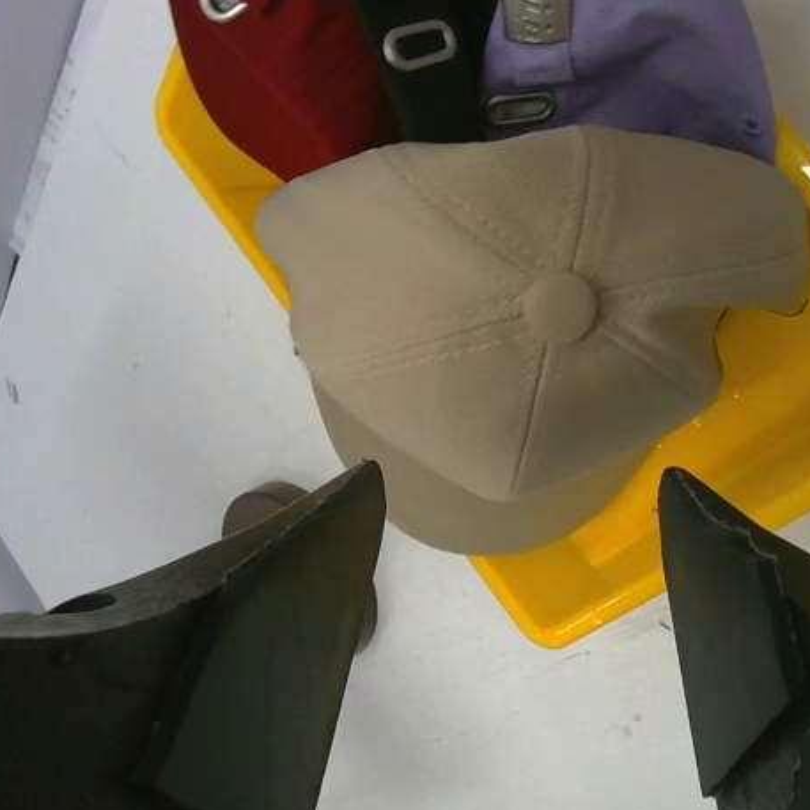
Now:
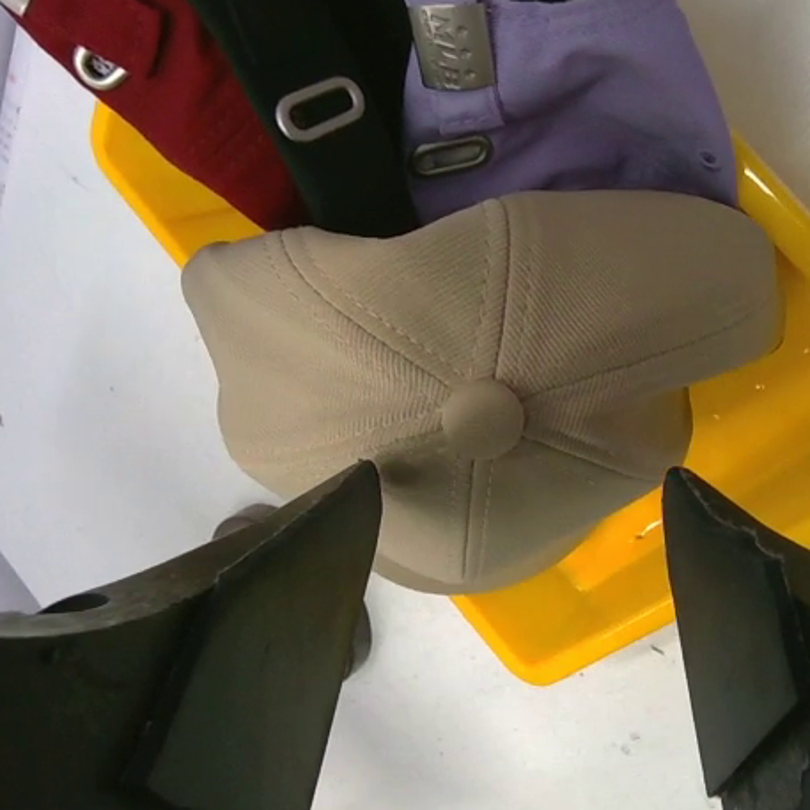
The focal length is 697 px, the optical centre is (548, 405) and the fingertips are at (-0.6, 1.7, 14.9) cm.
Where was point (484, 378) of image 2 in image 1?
[563, 270]
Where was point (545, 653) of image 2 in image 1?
[559, 616]
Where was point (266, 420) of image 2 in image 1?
[354, 316]
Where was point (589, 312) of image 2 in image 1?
[655, 224]
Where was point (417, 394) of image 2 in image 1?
[501, 283]
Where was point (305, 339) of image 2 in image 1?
[401, 233]
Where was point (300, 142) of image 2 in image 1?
[401, 70]
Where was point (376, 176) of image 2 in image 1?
[459, 112]
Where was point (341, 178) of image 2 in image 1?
[430, 109]
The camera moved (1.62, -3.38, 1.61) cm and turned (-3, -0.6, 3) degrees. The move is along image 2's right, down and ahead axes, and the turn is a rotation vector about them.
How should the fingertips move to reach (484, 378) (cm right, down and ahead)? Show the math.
In image 1: (563, 270)
Lens distortion: small
Without the rotation = (563, 270) rotated by (3, 0.6, -3) degrees = (562, 231)
Shift in y = 231 − 378 = -147 px
Pixels from centre = 231 − 405 = -174 px
Depth = (focal length × move down − pixels from centre × move ahead) ÷ shift = (697 × (-3.38) − (-174) × 1.61) ÷ (-147) = (-2355.86 − (-280.14)) ÷ (-147) = -2075.72 ÷ (-147) = 14.1 cm
Right of the camera = (x − centre x) × depth ÷ focal length = (484 − 548) × 14.1 ÷ 697 = -1.3 cm
Down from the camera = (y − centre y) × depth ÷ focal length = (378 − 405) × 14.1 ÷ 697 = -0.5 cm
Offset = (right, down, depth) − fingertips = (-1.3, -0.5, 14.1) − (-0.6, 1.7, 14.9) = (-0.7, -2.2, -0.8) cm
Between the fingers? no
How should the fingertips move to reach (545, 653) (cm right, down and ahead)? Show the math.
In image 1: (559, 616)
Lens distortion: small
Without the rotation = (559, 616) rotated by (3, 0.6, -3) degrees = (576, 576)
Shift in y = 576 − 653 = -77 px
Pixels from centre = 576 − 405 = 171 px
Depth = (focal length × move down − pixels from centre × move ahead) ÷ shift = (697 × (-3.38) − 171 × 1.61) ÷ (-77) = (-2355.86 − 275.31) ÷ (-77) = -2631.17 ÷ (-77) = 34.2 cm
Right of the camera = (x − centre x) × depth ÷ focal length = (545 − 548) × 34.2 ÷ 697 = -0.1 cm
Down from the camera = (y − centre y) × depth ÷ focal length = (653 − 405) × 34.2 ÷ 697 = 12.2 cm
Offset = (right, down, depth) − fingertips = (-0.1, 12.2, 34.2) − (-0.6, 1.7, 14.9) = (0.5, 10.5, 19.3) cm
Between the fingers? no
